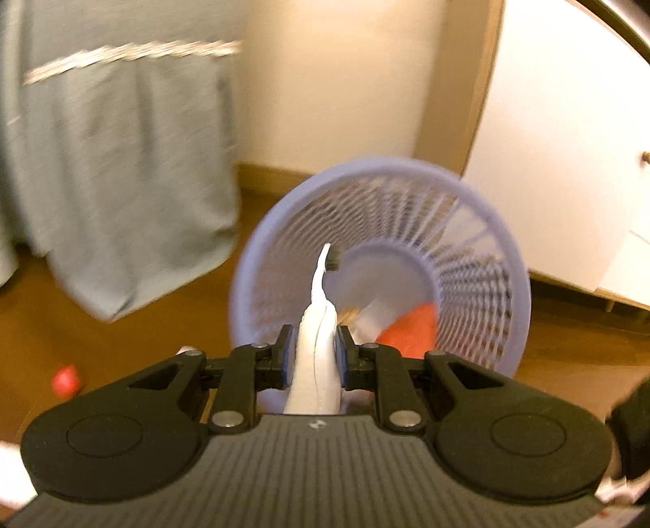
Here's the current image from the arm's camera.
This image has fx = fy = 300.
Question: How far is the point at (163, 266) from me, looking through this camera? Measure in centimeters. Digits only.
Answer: 45.4

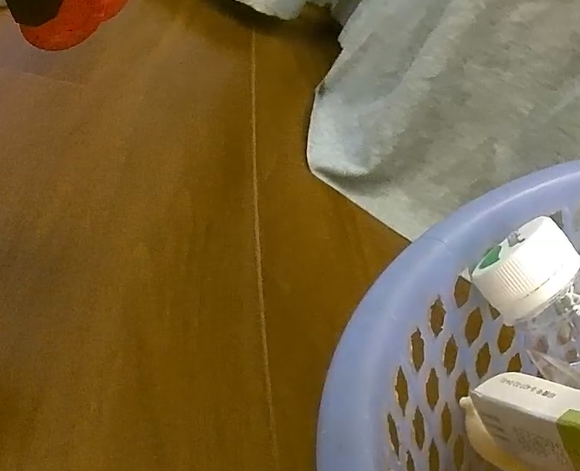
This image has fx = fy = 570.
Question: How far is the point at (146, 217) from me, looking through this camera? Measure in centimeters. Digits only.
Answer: 34.3

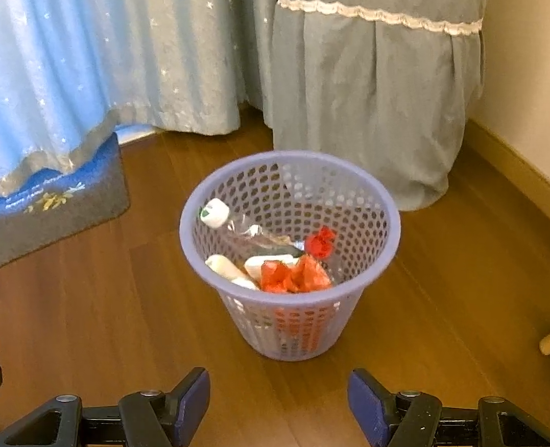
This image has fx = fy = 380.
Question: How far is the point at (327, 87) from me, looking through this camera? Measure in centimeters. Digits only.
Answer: 60.6

